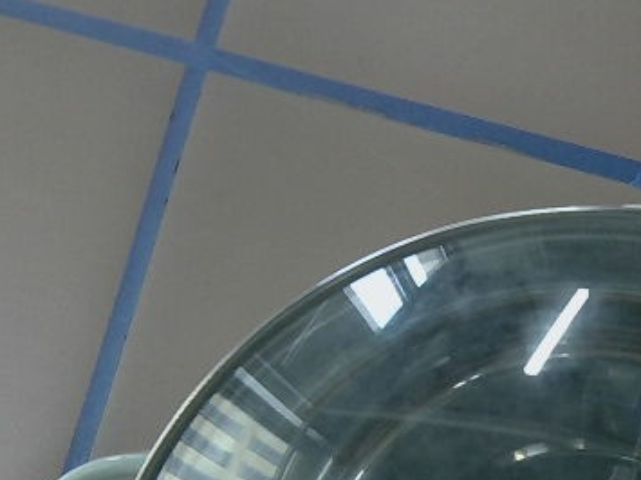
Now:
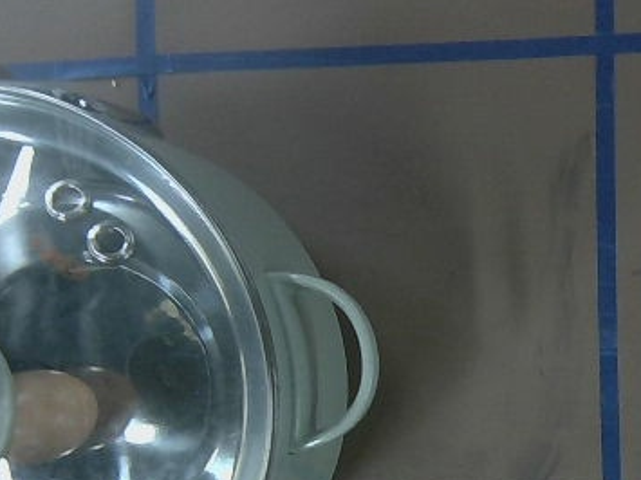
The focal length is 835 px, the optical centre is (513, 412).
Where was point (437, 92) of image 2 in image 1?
out of view
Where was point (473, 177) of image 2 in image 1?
out of view
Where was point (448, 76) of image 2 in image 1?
out of view
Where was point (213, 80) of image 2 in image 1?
out of view
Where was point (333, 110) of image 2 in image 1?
out of view
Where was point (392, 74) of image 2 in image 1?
out of view
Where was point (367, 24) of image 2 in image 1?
out of view
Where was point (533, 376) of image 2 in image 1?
out of view
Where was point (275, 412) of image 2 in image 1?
out of view
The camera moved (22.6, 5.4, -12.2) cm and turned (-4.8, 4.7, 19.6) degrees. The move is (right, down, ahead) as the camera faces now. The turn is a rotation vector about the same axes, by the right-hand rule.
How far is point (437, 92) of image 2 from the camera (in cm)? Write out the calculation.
Same point in image 1: out of view, so can't triangulate
Estimated depth ≈ 43.3 cm
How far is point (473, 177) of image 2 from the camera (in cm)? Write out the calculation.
Same point in image 1: out of view, so can't triangulate
Estimated depth ≈ 43.6 cm
